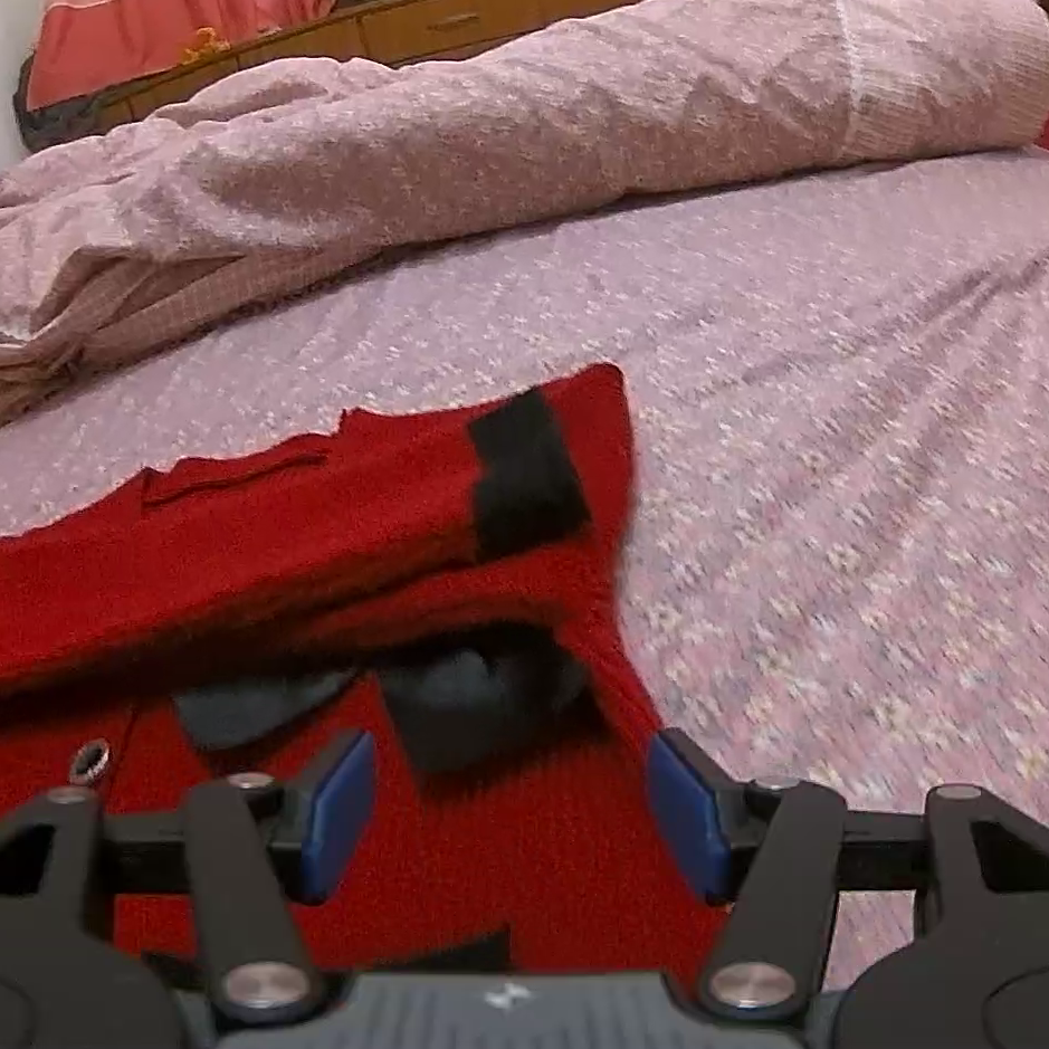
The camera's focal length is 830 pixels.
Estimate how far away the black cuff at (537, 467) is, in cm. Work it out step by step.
True size ≈ 3.7 cm
Edge pixels: (475, 484), (571, 459)
Size in pixels = √((571 - 475)² + (484 - 459)²) = 99 px
Depth = focal length × true size / size in pixels = 830 × 3.7 / 99 = 31.0 cm
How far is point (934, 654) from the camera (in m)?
0.244
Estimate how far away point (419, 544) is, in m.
0.296
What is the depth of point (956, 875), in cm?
6.8
